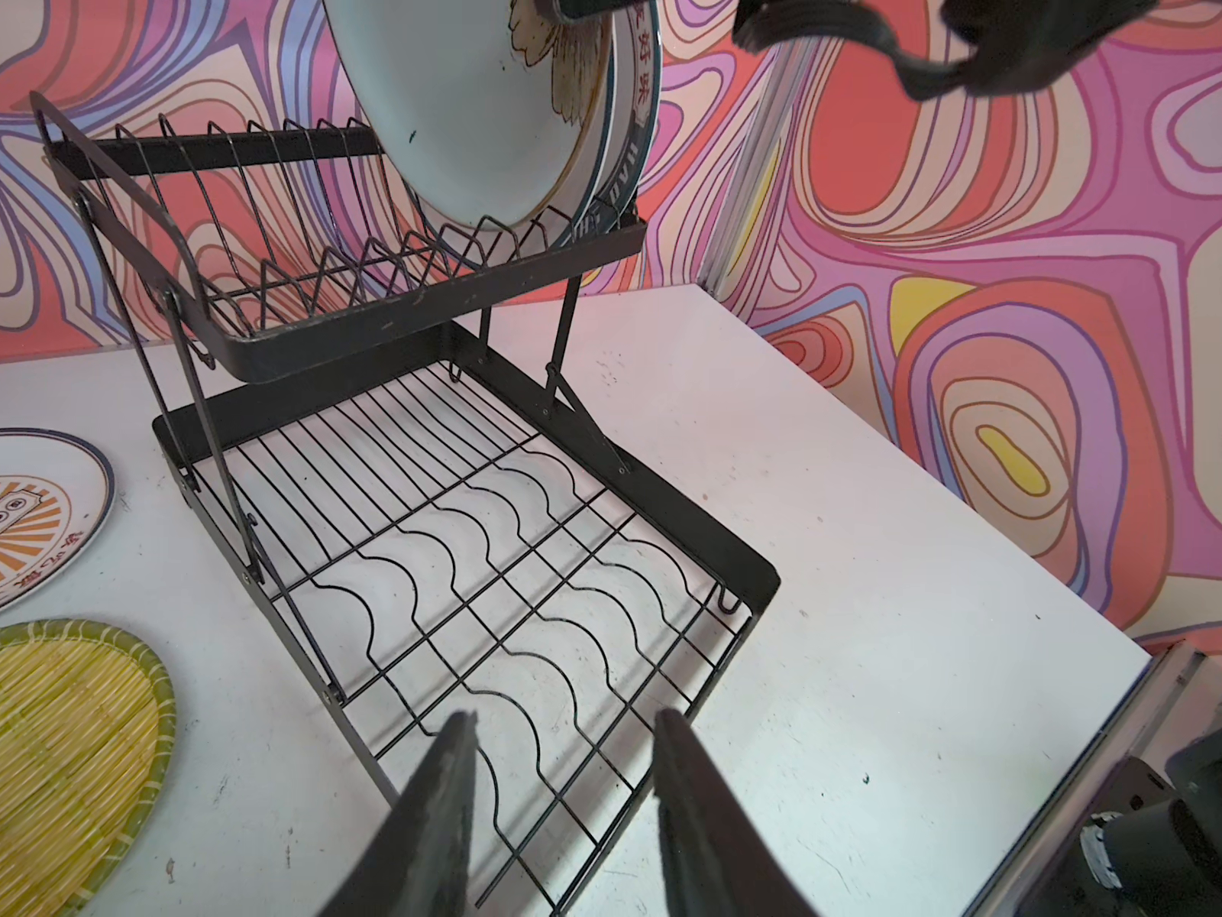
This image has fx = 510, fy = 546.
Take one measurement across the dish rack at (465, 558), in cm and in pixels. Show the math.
True span ≈ 46.4 cm
Edge pixels: (320, 123), (604, 855)
Span in pixels = √((604 - 320)² + (855 - 123)²) = 785 px
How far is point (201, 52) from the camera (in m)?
0.458
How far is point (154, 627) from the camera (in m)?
0.345
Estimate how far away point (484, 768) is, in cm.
31.9
